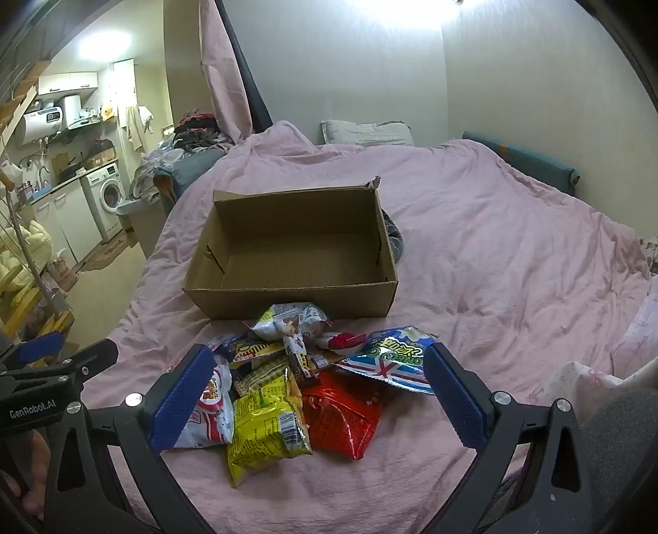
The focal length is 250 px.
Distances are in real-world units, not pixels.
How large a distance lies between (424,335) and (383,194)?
55.3 centimetres

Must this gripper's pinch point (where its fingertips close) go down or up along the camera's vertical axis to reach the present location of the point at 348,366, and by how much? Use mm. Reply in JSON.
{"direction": "down", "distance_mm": 58}

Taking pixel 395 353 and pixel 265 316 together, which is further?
pixel 265 316

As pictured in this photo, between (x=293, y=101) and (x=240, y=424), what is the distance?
1826mm

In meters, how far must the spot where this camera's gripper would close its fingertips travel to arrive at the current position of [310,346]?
0.154

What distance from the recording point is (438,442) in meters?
0.182

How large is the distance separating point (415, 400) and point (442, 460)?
0.247ft

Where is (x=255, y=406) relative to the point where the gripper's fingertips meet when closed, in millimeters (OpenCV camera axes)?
(-56, 80, 66)

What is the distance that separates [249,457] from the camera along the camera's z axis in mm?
165

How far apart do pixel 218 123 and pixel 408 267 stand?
1.097 meters

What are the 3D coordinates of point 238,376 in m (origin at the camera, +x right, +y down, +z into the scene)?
(-0.090, 0.115, 0.257)

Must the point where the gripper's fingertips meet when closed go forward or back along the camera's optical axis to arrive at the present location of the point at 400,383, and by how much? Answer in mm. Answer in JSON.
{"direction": "forward", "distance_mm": 83}

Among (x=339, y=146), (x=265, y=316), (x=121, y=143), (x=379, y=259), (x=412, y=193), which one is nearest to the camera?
(x=265, y=316)

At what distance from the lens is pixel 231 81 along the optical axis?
3.183ft

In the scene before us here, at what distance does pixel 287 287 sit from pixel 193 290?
0.155 m

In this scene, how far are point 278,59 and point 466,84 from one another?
1295 mm

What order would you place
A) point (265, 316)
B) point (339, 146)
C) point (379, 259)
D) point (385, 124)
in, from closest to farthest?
point (265, 316) → point (379, 259) → point (339, 146) → point (385, 124)

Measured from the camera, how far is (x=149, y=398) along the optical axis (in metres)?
0.063

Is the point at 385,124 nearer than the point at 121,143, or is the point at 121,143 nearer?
the point at 385,124

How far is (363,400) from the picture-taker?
232mm

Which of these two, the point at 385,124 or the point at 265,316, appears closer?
the point at 265,316

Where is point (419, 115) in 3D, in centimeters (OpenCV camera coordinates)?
(74.4, -117.0, 150.1)

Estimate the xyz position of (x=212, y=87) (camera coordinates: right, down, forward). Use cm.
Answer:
(-51.3, -90.2, 90.2)

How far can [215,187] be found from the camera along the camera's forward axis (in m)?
0.683

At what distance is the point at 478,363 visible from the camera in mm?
256

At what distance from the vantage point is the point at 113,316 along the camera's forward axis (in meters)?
1.133

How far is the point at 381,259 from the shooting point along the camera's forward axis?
368 mm
